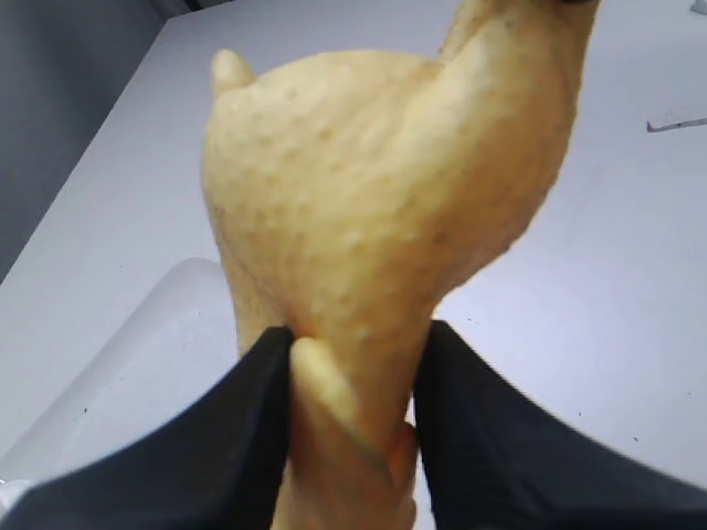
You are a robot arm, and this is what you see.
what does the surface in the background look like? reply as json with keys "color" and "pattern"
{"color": "pale grey-white", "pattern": "plain"}
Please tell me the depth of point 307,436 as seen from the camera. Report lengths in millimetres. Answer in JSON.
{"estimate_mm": 95}
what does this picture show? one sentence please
a dark two-fingered gripper is holding a yellow, bumpy toy that looks like a rubber chicken over a pale surface.
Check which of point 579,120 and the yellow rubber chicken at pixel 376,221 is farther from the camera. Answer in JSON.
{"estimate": "point 579,120"}
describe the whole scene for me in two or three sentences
a bumpy yellow rubbery object that looks like a rubber chicken is held between two dark gripper fingers. behind it is a plain pale surface, with a darker area in the top left corner. a faint whitish shape with a rounded corner is on the left, and a little bit of something thin and grey shows at the right edge.
